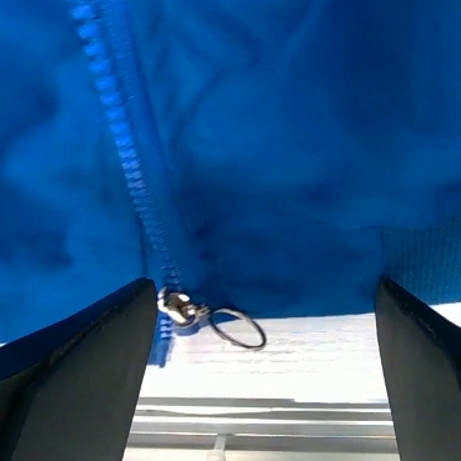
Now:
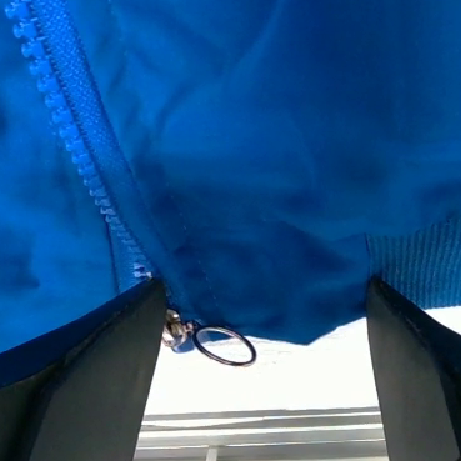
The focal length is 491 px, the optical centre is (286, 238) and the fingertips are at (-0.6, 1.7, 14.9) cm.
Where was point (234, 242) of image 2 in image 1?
[251, 228]
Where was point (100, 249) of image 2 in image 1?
[130, 230]
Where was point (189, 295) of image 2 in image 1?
[202, 278]
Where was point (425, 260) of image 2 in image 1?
[437, 255]
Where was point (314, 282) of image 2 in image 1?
[326, 271]
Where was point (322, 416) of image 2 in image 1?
[330, 410]
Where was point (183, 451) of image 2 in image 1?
[191, 438]
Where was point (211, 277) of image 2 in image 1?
[226, 262]
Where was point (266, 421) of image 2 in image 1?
[274, 412]
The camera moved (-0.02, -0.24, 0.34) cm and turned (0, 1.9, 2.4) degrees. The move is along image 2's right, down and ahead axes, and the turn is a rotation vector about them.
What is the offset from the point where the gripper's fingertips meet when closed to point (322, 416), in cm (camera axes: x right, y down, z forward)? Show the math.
Match in image 1: (330, 410)
Lens distortion: small
With the camera's turn undone = (330, 410) rotated by (0, -1.9, -2.4) degrees = (321, 408)
Shift in y = 408 - 416 = -8 px, too small to triangulate
Estimated depth ≈ 19.2 cm
Right of the camera = (x - centre x) * depth / focal length = (322 - 286) * 19.2 / 491 = 1.4 cm
Down from the camera = (y - centre y) * depth / focal length = (416 - 238) * 19.2 / 491 = 7.0 cm
From the fingertips = (right, down, depth) - fingertips = (1.4, 7.0, 19.2) - (-0.6, 1.7, 14.9) = (2.0, 5.3, 4.3) cm
Would closing now pinch that exact spot? no
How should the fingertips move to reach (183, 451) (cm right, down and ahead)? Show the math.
Match in image 1: (191, 438)
Lens distortion: small
With the camera's turn undone = (191, 438) rotated by (0, -1.9, -2.4) degrees = (183, 444)
Shift in y = 444 - 451 = -7 px, too small to triangulate
Estimated depth ≈ 20.8 cm
Right of the camera = (x - centre x) * depth / focal length = (183 - 286) * 20.8 / 491 = -4.4 cm
Down from the camera = (y - centre y) * depth / focal length = (451 - 238) * 20.8 / 491 = 9.0 cm
From the fingertips = (right, down, depth) - fingertips = (-4.4, 9.0, 20.8) - (-0.6, 1.7, 14.9) = (-3.8, 7.3, 5.9) cm
Would closing now pinch that exact spot? no
